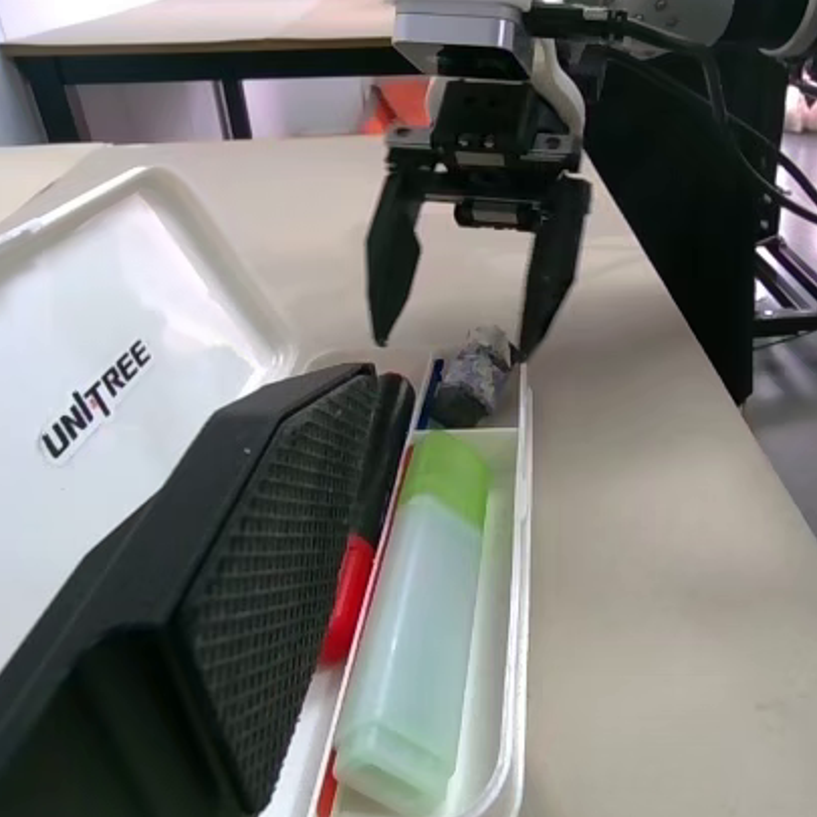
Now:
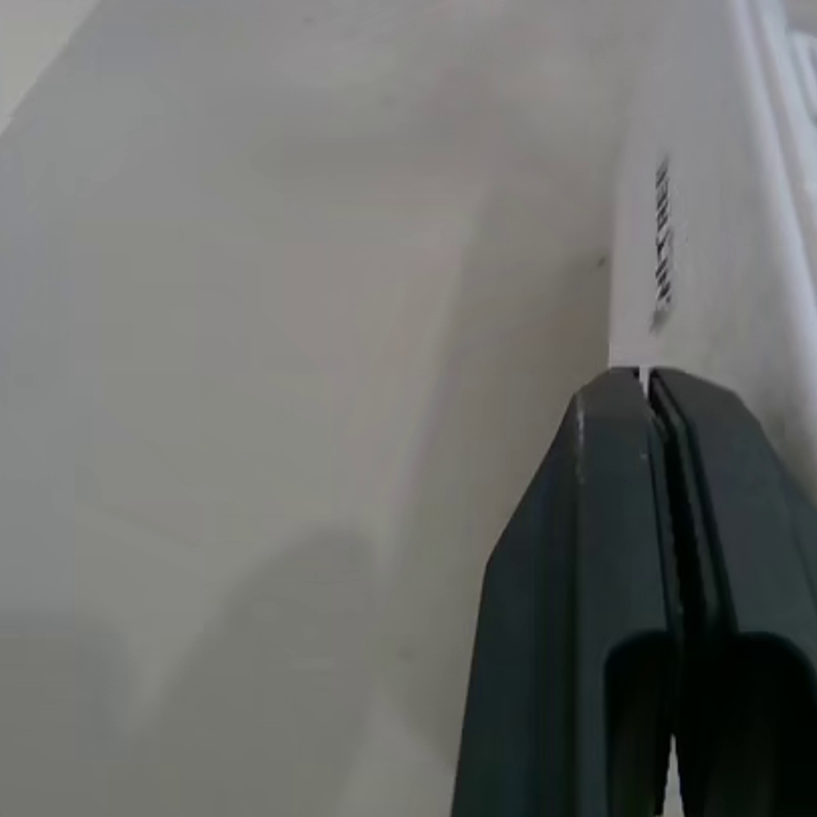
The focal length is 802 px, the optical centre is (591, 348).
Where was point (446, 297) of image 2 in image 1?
hidden
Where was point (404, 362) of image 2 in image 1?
hidden
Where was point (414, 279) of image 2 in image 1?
hidden
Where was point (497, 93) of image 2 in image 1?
hidden
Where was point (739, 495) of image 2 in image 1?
on the gripper
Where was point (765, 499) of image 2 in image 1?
on the gripper
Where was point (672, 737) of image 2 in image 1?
on the gripper
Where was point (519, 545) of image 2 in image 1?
on the gripper
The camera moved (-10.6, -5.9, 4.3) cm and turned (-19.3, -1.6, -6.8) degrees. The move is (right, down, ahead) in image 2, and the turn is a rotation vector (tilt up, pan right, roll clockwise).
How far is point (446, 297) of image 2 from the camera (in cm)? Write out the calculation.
Match in image 1: hidden, so can't triangulate
Depth ~ 22.9 cm
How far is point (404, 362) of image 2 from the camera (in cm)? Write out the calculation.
Match in image 1: hidden, so can't triangulate
Depth ~ 21.1 cm
